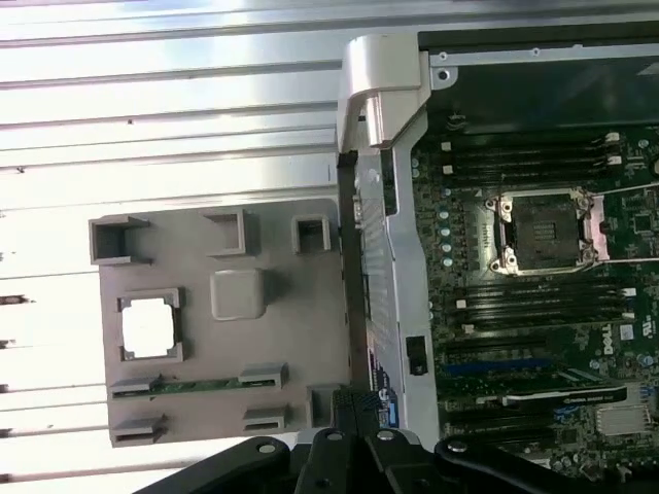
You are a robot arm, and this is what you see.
[request] Compare the depth of the spot at (408, 196) and the spot at (460, 282). Which is farther?
[reply] The spot at (460, 282)
[request] Kindly provide the distance between the cpu at (150, 329) and the spot at (460, 282). [cm]
[reply] 27.2 centimeters
[request] What's the straight distance from the spot at (215, 424) over to the spot at (449, 263)? [cm]
[reply] 25.0 centimeters
[request] If I drew a straight line from the spot at (547, 28) to the spot at (408, 196), how long would it be? [cm]
[reply] 11.5 centimeters
[request] what depth is the cpu at (150, 329) at
[cm]
[reply] 34.7 centimeters
[request] Camera-to-spot at (78, 450) range? [cm]
[reply] 36.3 centimeters
[request] Looking at this photo, what's the depth of the spot at (215, 424)? [cm]
[reply] 36.0 centimeters
